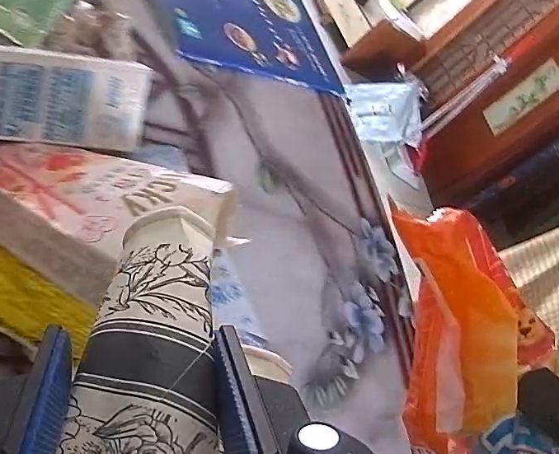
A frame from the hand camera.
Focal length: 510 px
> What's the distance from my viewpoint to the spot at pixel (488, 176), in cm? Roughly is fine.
The depth is 242 cm.
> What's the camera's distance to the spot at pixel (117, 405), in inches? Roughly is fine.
Its depth is about 4 in.
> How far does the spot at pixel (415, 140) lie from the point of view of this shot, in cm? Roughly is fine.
Approximately 238 cm.
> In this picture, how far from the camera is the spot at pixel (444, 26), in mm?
Its depth is about 2549 mm.
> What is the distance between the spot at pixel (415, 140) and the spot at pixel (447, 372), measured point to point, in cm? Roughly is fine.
My estimate is 232 cm.
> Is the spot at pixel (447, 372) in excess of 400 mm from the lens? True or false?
False
